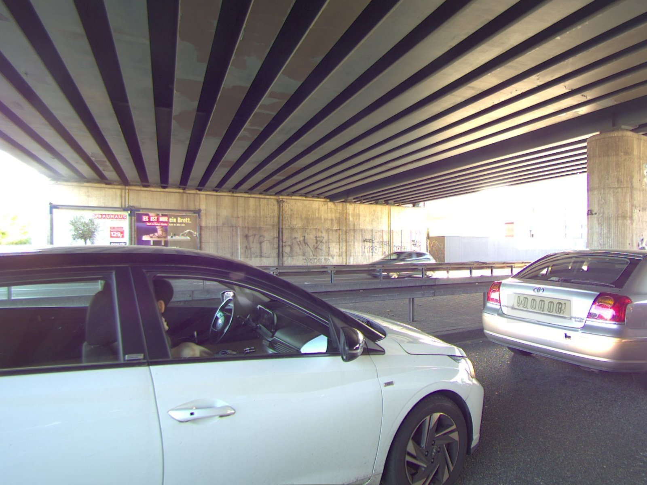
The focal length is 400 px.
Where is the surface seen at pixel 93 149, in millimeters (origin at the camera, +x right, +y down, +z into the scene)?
(-9201, -3569, 16008)

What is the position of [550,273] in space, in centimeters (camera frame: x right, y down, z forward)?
(253, 33, 443)

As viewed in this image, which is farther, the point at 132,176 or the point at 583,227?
the point at 132,176

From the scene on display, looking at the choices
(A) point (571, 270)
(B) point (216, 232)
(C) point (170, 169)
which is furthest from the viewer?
(B) point (216, 232)

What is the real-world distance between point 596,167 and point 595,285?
10303 mm

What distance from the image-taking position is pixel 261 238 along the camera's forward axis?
1060 inches

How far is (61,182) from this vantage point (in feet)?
70.0

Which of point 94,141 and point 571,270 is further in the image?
point 94,141

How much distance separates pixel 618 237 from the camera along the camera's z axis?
12047mm

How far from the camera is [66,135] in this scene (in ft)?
53.2

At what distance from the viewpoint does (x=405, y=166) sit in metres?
19.6

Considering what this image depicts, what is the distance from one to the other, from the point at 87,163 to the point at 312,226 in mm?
14331

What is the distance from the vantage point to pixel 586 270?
454 centimetres

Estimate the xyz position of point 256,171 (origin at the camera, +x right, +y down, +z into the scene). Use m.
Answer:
(-3.55, -3.61, 21.10)

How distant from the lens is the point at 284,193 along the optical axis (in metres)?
28.1

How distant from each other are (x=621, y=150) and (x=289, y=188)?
19550mm

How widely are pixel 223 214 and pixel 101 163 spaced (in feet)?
26.8

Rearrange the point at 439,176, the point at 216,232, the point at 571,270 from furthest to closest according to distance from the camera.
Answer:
the point at 216,232 > the point at 439,176 > the point at 571,270

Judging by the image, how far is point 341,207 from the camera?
3025 centimetres

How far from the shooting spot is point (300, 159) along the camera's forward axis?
17852 mm

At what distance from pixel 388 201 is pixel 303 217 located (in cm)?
829

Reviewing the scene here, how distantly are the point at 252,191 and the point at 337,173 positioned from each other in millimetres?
7748

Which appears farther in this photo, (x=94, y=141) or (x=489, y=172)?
(x=489, y=172)
